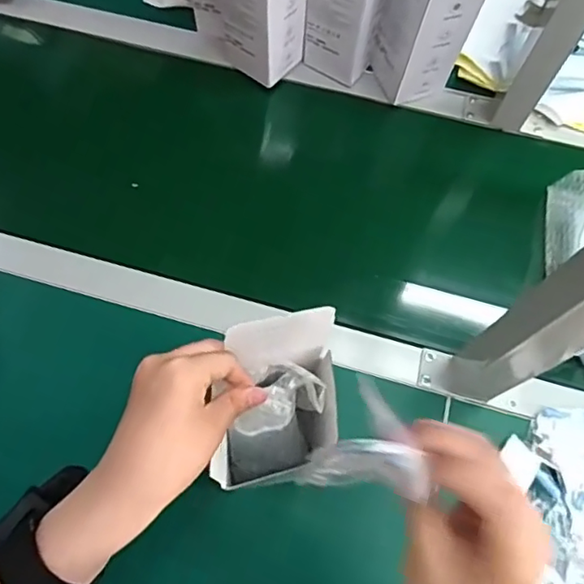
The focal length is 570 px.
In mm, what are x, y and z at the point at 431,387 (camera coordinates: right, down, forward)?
(138, 94, 582)

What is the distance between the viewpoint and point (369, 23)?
2.070ft

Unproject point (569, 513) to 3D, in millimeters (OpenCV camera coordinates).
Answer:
(238, 189, 520)

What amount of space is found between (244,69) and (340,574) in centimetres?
56.4

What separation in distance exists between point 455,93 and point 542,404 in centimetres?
38.1

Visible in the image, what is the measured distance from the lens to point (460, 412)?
1.929ft

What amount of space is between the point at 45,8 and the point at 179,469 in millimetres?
707

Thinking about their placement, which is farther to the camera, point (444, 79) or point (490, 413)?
point (444, 79)

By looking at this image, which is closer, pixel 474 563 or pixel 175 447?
pixel 474 563

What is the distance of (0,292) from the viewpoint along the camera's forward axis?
0.618 m

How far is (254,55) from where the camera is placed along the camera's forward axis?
66.2 cm

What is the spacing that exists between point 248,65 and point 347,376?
1.285 ft

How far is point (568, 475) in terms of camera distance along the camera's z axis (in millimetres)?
535

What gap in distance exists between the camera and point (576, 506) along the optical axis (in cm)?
52.2

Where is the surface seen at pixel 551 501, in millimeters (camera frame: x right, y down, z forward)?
(226, 182, 528)

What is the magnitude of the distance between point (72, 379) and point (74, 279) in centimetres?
12.9

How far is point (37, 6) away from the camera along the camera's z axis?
736 millimetres

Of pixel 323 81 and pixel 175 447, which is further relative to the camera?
pixel 323 81

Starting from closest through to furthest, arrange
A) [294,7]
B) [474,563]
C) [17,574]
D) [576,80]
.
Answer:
[474,563]
[17,574]
[294,7]
[576,80]

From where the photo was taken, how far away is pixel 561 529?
515 millimetres

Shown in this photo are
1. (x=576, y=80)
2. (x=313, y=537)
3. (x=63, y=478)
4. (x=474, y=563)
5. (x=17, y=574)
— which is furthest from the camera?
(x=576, y=80)

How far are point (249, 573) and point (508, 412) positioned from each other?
0.290m

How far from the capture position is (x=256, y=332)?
1.139ft
